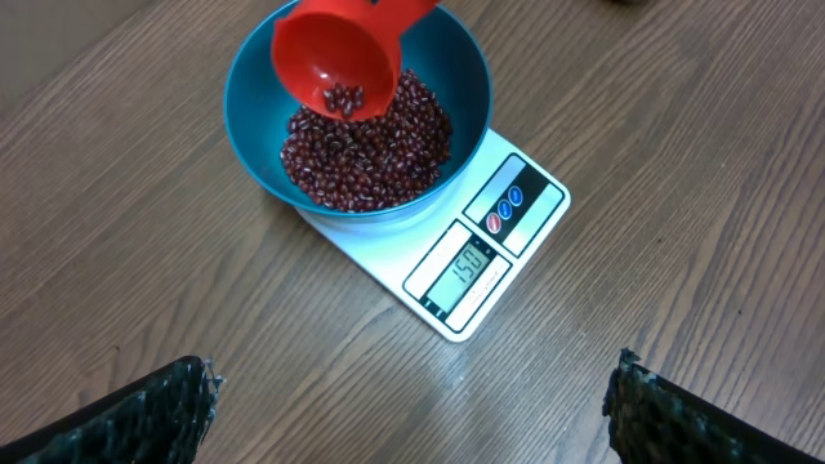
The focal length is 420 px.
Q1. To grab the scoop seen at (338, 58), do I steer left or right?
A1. left

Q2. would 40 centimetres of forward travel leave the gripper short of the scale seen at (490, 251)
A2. nope

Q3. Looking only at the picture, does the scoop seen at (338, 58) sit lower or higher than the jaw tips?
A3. higher

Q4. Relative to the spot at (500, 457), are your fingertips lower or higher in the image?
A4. higher

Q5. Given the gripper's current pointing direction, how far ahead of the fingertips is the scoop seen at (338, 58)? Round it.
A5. 16 centimetres

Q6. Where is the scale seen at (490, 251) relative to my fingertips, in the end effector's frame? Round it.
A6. right: 6 centimetres, down: 8 centimetres, forward: 21 centimetres

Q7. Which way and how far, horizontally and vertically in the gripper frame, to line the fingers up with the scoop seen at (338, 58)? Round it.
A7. left: 4 centimetres, up: 6 centimetres

